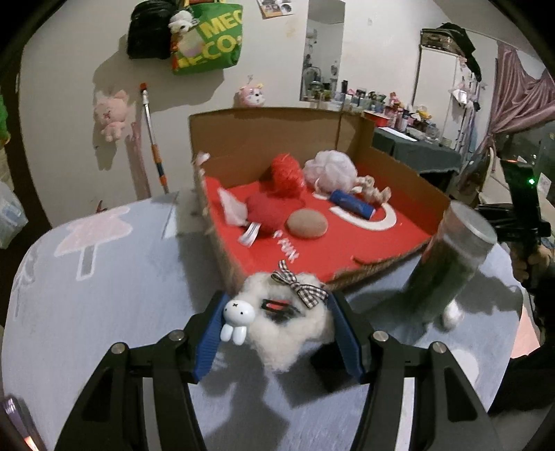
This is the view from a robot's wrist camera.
Q1. Guess how far the pale blue patterned tablecloth near (103, 295) is from the lens.
A1. 6.9 inches

Q2. Say how far the pale blue patterned tablecloth near (103, 295) is from the surface at (230, 215).
A2. 7.2 inches

Q3. Estimate the real-world distance between the surface at (421, 220) and the surface at (119, 255).
A3. 19.0 inches

Q4. Give me the depth of the surface at (119, 255).
A4. 8.7 inches

